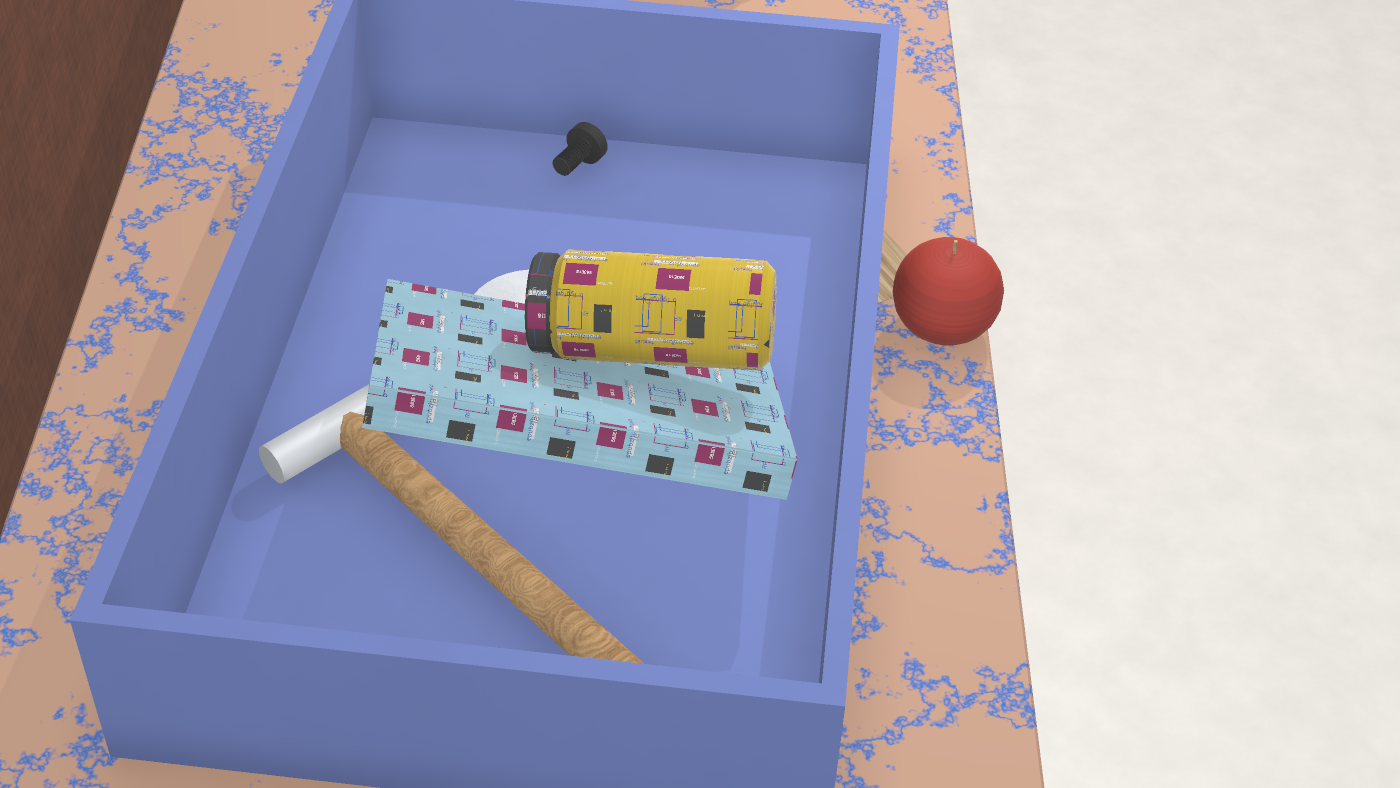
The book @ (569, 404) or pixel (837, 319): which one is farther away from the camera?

pixel (837, 319)

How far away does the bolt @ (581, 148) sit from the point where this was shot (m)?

1.50

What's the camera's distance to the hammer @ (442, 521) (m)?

1.23

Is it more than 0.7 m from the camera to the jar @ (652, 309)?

yes

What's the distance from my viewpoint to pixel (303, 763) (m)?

1.12

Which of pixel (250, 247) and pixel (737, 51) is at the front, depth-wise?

pixel (250, 247)

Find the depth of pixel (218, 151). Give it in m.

1.52

